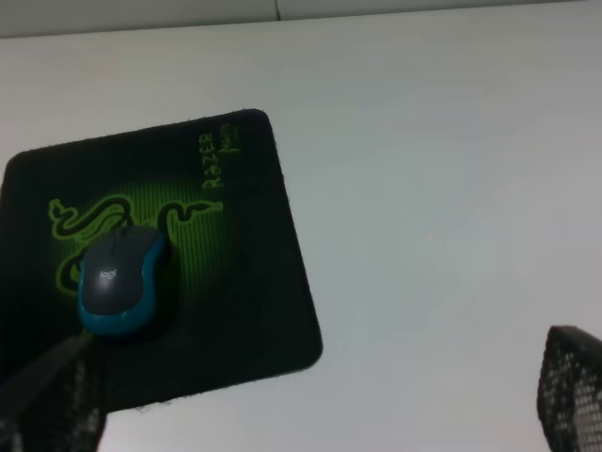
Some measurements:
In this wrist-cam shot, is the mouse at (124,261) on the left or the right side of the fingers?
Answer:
Left
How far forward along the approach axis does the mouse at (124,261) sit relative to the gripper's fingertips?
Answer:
26.5 cm
